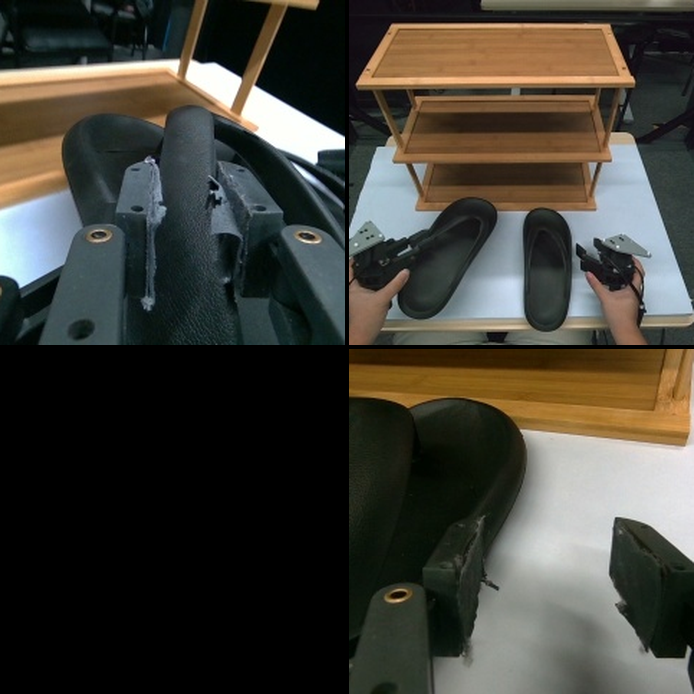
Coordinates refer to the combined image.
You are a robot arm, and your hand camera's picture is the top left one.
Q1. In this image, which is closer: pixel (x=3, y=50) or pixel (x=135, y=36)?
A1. pixel (x=3, y=50)

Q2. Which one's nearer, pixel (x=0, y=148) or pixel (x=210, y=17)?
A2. pixel (x=0, y=148)

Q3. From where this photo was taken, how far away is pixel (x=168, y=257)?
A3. 3.5 in

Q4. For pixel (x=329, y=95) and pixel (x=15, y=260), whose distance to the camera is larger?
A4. pixel (x=329, y=95)

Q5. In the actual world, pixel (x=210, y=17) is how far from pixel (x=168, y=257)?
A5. 58.5 in

